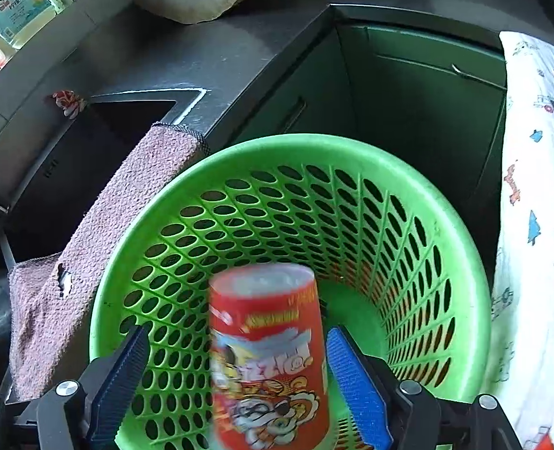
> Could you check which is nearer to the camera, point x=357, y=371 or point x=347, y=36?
point x=357, y=371
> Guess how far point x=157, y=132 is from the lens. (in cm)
about 32.9 cm
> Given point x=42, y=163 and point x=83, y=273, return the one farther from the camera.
point x=42, y=163
